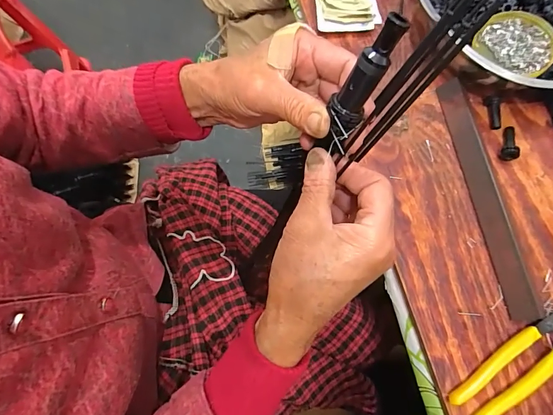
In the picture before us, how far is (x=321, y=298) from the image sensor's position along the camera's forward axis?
0.706ft

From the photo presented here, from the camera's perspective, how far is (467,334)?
33.5 cm

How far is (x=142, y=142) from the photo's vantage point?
0.337 meters

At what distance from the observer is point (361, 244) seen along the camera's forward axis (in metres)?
0.215

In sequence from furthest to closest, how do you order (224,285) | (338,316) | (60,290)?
(338,316)
(224,285)
(60,290)

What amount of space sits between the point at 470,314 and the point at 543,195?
0.158 metres

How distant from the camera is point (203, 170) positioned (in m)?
0.577

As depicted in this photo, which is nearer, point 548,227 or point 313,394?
point 548,227

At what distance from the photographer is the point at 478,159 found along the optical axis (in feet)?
1.232

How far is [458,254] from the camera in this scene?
14.03 inches

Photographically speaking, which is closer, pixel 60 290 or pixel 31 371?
pixel 31 371

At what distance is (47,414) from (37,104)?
0.823 ft

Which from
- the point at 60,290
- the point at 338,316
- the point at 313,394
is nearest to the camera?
the point at 60,290

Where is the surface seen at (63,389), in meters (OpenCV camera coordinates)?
(-0.125, 0.107, 0.210)

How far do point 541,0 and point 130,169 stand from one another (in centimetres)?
118.2

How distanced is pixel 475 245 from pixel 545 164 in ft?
0.433

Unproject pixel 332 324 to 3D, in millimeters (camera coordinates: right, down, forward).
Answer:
(88, 185, 551)

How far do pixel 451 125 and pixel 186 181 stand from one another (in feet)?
1.222

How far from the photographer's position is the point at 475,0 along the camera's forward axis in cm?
42.3

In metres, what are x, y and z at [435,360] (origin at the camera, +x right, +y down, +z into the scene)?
(0.153, 0.148, 0.333)

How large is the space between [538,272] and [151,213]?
1.537ft

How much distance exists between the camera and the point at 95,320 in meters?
0.260
